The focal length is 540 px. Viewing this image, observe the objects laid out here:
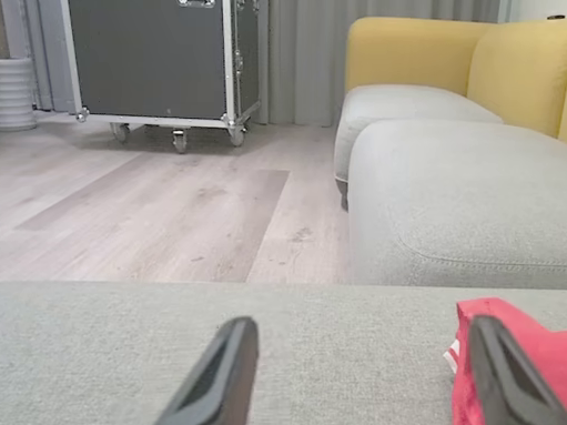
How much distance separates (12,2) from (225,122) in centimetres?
160.4

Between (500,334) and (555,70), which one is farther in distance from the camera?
(555,70)

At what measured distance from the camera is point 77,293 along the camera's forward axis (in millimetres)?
447

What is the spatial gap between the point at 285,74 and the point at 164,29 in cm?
122.4

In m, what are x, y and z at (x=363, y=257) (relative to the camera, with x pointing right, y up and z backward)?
(0.123, -0.069, -0.824)

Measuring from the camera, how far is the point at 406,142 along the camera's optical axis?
45.64 inches

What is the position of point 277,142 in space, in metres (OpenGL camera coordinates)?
(-0.019, 0.368, -3.026)

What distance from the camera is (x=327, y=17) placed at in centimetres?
354.9

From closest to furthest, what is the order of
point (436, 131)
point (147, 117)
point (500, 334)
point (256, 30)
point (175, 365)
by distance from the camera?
1. point (500, 334)
2. point (175, 365)
3. point (436, 131)
4. point (147, 117)
5. point (256, 30)

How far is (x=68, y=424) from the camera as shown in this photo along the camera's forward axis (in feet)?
0.899

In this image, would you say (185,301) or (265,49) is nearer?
(185,301)

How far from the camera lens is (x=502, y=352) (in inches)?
3.40

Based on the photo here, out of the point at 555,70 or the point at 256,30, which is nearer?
the point at 555,70

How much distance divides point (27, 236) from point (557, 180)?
1.399 m

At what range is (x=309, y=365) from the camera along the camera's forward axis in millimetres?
314

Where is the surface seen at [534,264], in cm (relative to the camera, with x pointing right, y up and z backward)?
(29.2, -5.9, -60.0)

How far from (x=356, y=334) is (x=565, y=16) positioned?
8.247 feet

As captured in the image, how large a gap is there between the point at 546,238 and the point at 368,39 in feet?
7.526

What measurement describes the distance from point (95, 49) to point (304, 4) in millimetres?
1440

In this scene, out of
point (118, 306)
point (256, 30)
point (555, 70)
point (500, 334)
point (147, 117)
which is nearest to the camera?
point (500, 334)

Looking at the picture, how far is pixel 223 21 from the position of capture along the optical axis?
8.304 ft

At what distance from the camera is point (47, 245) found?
1.553m

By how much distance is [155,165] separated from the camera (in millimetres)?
2489
